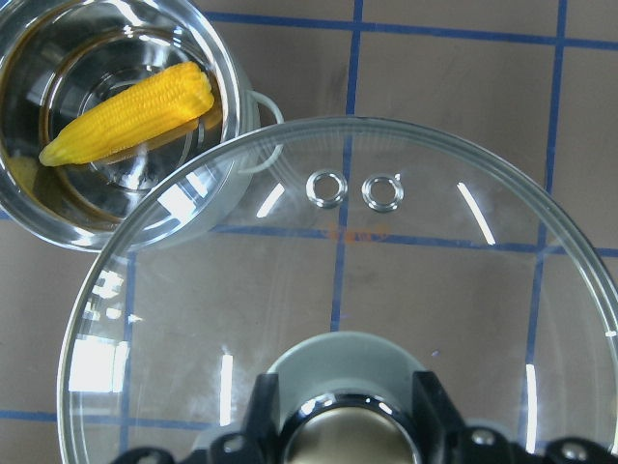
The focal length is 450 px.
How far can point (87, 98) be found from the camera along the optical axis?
18.17 inches

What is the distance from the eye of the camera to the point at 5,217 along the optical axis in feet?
1.685

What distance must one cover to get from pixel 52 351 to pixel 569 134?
0.652 m

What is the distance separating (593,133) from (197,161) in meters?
0.494

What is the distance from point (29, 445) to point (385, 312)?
17.84 inches

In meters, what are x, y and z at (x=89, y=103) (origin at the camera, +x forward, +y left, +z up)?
(0.464, 0.235, 0.130)

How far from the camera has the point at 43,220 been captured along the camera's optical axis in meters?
0.391

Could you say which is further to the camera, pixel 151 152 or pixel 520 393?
pixel 520 393

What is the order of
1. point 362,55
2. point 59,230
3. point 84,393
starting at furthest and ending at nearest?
point 362,55
point 59,230
point 84,393

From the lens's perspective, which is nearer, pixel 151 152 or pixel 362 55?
pixel 151 152

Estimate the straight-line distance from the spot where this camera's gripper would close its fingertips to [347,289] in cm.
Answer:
35.0

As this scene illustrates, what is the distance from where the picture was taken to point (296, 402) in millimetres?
143

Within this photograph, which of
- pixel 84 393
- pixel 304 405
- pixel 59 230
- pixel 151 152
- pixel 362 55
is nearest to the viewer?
pixel 304 405

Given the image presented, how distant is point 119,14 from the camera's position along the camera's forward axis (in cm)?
41.1

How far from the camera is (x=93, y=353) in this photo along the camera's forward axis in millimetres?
203

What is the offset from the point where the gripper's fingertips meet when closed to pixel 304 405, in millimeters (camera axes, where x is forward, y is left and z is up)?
(-22, 14, 6)

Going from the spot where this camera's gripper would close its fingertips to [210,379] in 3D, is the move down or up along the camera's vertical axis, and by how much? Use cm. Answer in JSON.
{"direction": "down", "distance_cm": 2.4}

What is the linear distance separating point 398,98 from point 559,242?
340mm

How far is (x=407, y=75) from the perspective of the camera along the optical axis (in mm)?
506

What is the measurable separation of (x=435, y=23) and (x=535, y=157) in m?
0.191

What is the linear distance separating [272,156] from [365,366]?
0.360 feet

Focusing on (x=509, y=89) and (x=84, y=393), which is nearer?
(x=84, y=393)

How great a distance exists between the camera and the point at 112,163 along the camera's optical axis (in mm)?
469

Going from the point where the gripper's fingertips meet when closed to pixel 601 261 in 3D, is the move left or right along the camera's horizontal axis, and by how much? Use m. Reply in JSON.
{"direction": "right", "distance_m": 0.118}

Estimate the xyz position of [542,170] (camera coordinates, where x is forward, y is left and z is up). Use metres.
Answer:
(0.515, -0.263, 0.067)

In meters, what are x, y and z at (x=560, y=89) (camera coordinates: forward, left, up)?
(0.509, -0.281, 0.160)

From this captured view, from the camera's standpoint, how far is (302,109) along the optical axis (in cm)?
50.8
